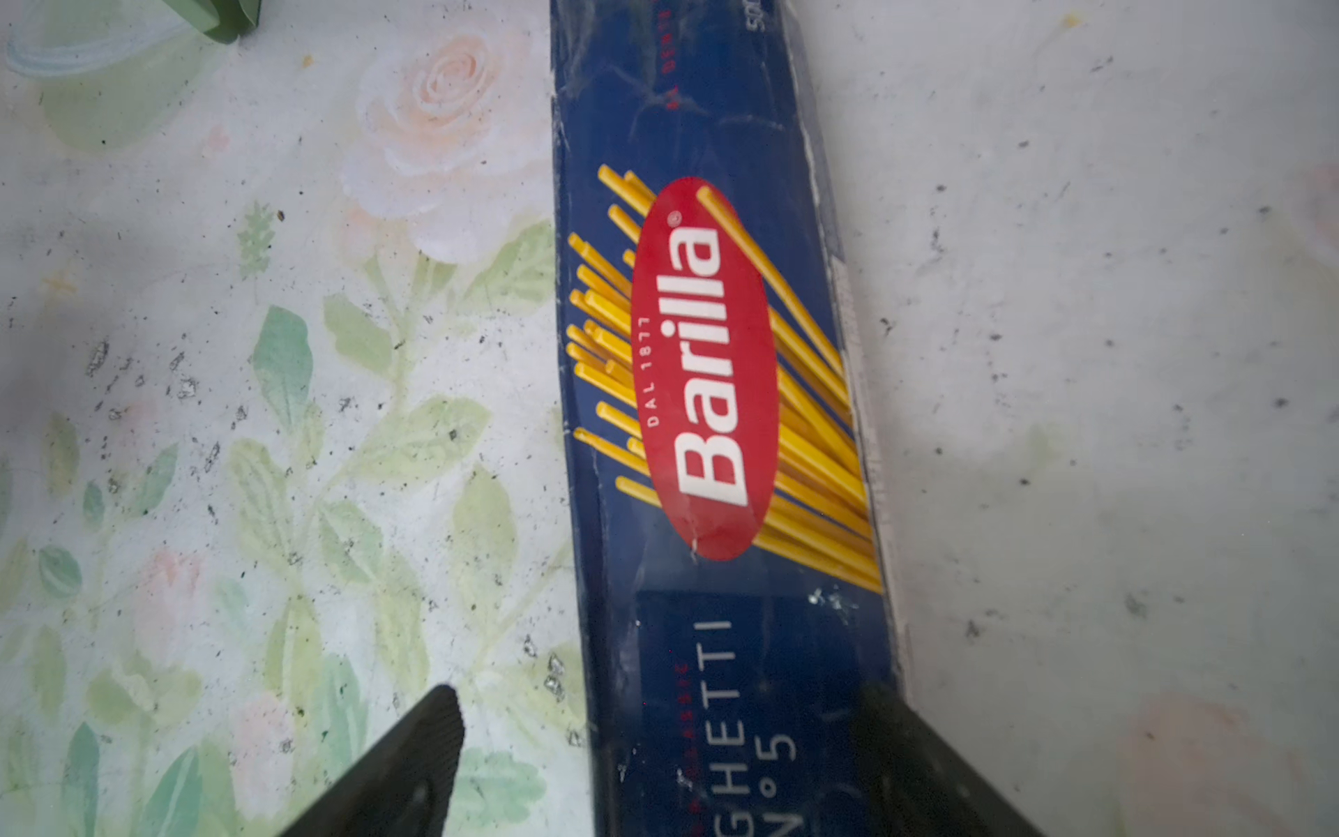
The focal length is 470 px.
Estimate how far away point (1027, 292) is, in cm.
12.6
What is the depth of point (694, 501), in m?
0.102
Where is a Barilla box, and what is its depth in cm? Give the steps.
Location: (722, 469)
Edge pixels: (565, 428), (862, 404)
Size in the image = sqrt((862 - 565)^2 + (428 - 404)^2) = 298 px
Physical size ≈ 7.0 cm
Depth = focal length * physical size / size in the image = 470 * 7.0 / 298 = 11.0 cm
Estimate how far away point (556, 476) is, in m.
0.153
